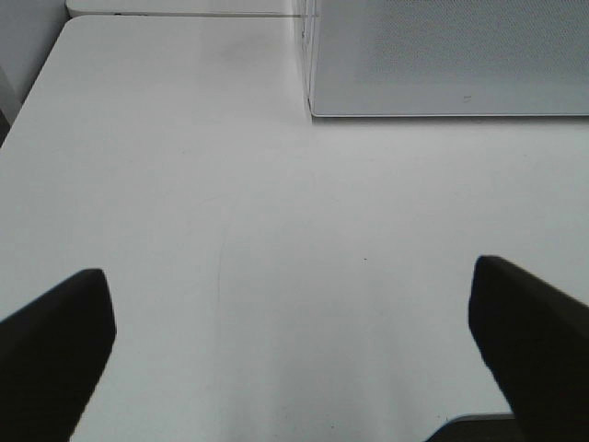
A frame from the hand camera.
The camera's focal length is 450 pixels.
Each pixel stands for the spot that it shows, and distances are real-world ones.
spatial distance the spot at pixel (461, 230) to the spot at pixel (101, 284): 38.7 cm
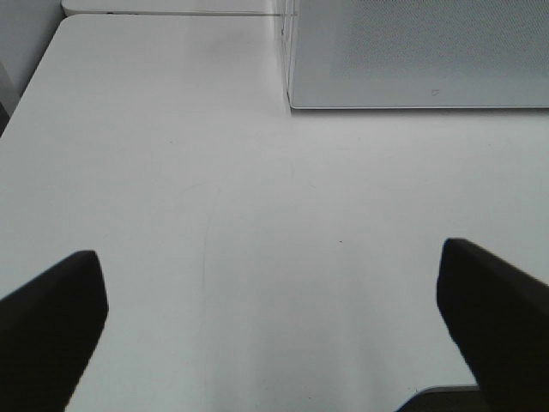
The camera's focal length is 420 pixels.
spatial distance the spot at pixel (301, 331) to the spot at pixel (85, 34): 54.8 cm
